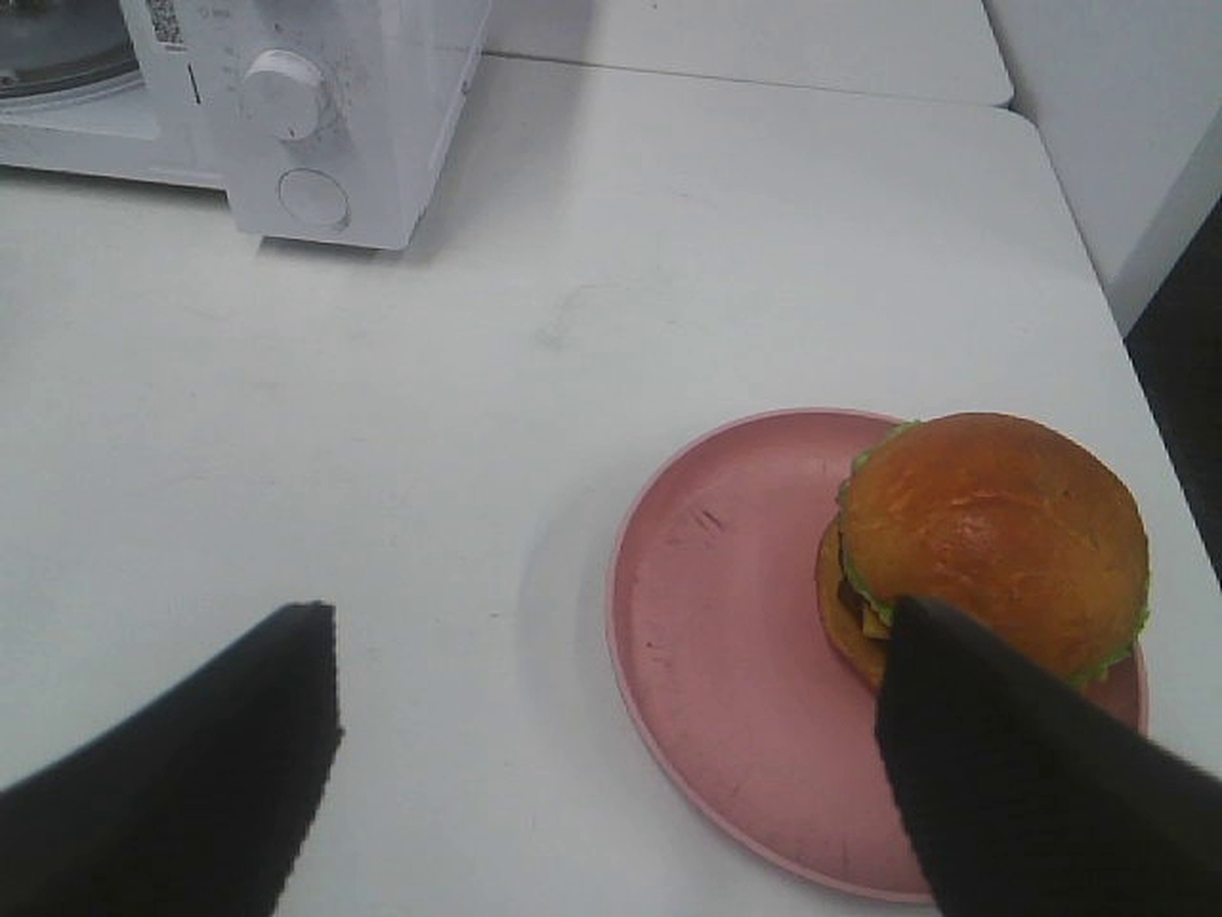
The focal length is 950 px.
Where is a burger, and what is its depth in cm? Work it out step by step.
Position in the image: (993, 535)
Edges: (820, 551), (1148, 554)
Size in pixels = √((1148 − 820)² + (554 − 551)²) = 328 px
True size ≈ 11.8 cm
Depth = focal length × true size / size in pixels = 950 × 11.8 / 328 = 34.2 cm
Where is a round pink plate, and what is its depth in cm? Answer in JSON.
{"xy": [726, 648], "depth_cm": 39.0}
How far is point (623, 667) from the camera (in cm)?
36.6
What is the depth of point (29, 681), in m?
0.368
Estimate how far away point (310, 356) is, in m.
0.487
